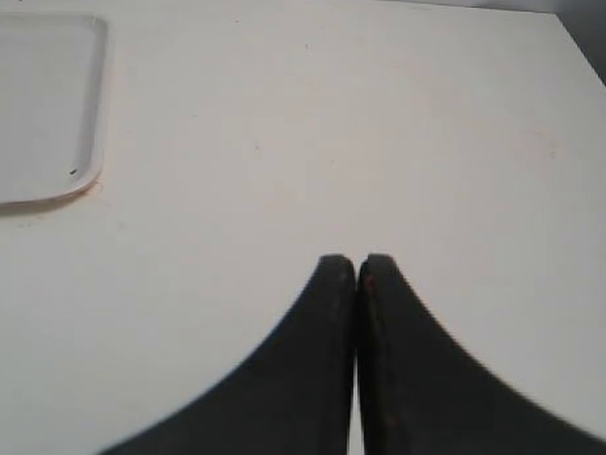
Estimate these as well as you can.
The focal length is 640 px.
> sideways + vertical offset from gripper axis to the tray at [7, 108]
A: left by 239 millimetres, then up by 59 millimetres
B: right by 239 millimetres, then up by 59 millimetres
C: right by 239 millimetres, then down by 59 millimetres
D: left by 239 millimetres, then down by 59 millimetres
D: left by 239 millimetres, then down by 59 millimetres
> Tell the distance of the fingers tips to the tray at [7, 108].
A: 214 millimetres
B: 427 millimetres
B: 427 millimetres
